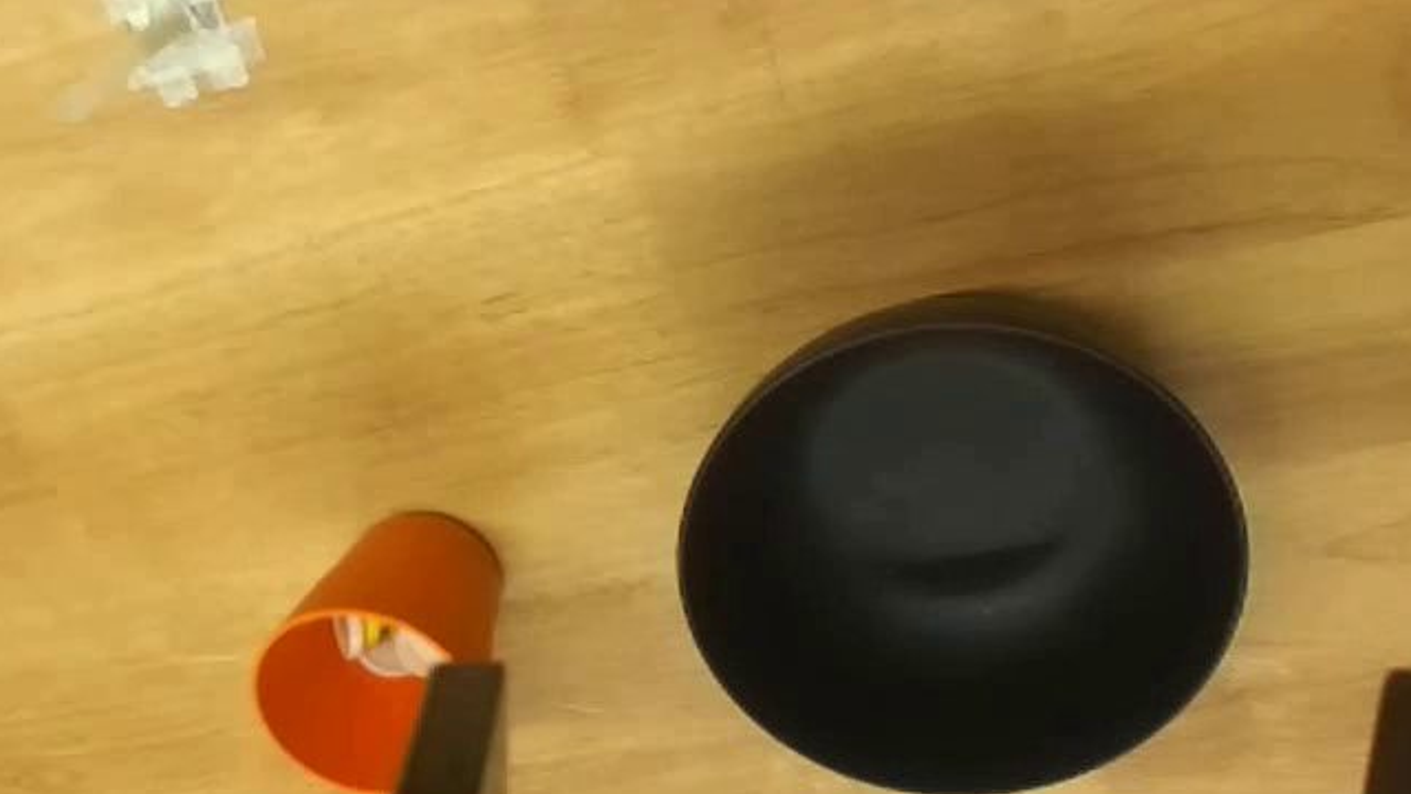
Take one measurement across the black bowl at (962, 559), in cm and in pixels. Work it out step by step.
True size ≈ 17.0 cm
Edge pixels: (736, 408), (1188, 705)
Apparent size = √((1188 - 736)² + (705 - 408)²) = 541 px
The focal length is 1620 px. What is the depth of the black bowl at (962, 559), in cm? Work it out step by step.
Depth = focal length · true size / apparent size = 1620 · 17.0 / 541 = 50.9 cm
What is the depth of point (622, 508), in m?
0.58
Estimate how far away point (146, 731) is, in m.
0.67
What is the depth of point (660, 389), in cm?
55.0
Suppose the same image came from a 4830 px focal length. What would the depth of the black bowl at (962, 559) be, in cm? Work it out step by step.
Depth = focal length · true size / apparent size = 4830 · 17.0 / 541 = 151.8 cm
